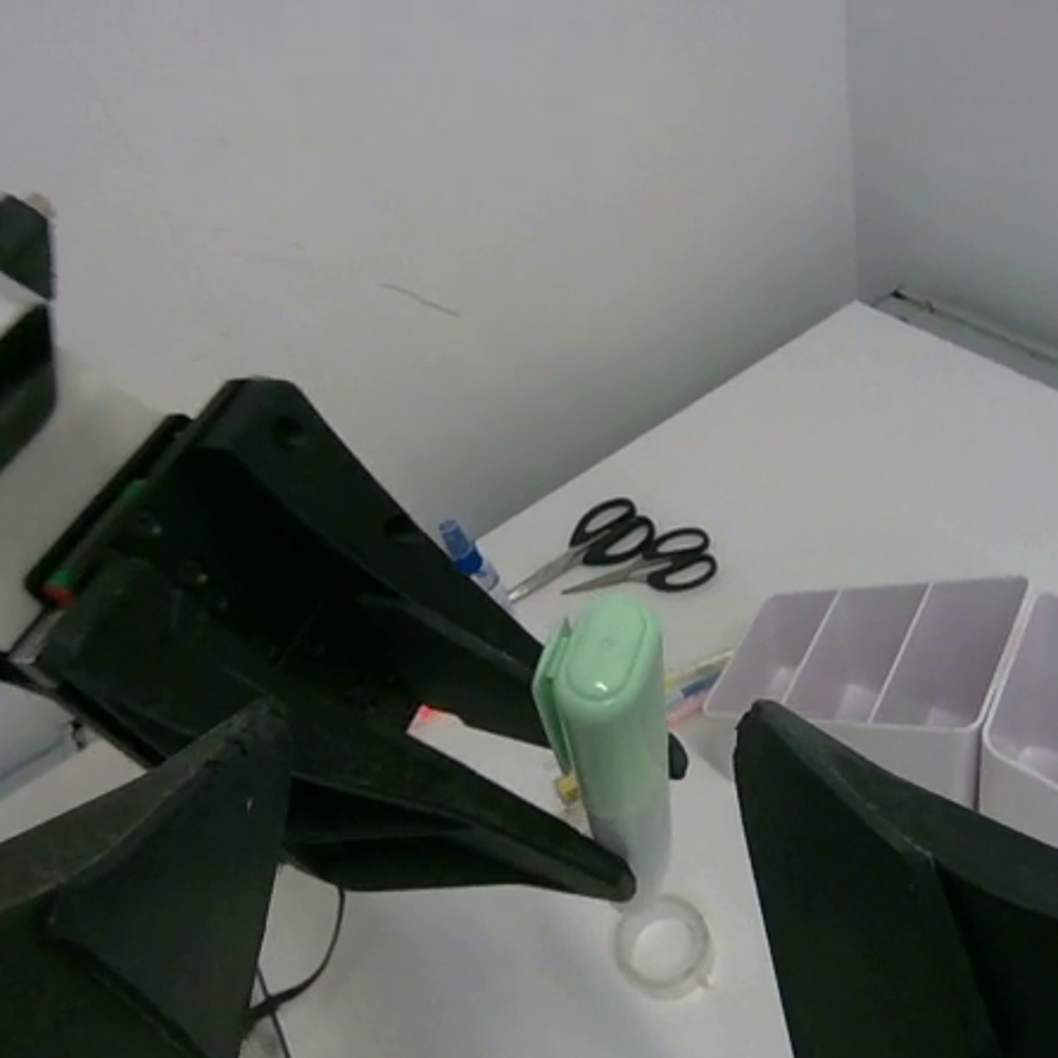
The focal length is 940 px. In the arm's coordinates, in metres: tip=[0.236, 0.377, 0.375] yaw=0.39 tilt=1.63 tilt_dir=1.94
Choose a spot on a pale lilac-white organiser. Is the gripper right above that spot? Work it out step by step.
Pale lilac-white organiser: pixel (1040, 714)
Going straight down, the gripper lands at: (602, 898)
Offset right in the picture ≈ 0.187 m
Offset up in the picture ≈ 0.208 m
Picture right, in the arm's axes = (cos(yaw), sin(yaw)) = (cos(0.39), sin(0.39)) = (0.925, 0.380)
Picture up, in the arm's axes = (-sin(yaw), cos(yaw)) = (-0.380, 0.925)
Move = offset right × picture right + offset up × picture up = 0.187 × (0.925, 0.380) + 0.208 × (-0.380, 0.925) = (0.094, 0.263) m
Target = tip + move = (0.236, 0.377) + (0.094, 0.263) = (0.330, 0.640) m
Distance to move = √(0.094² + 0.263²) = 0.279 m
Lined up (within 0.02 m)? 0.279 ≥ 0.02, so no
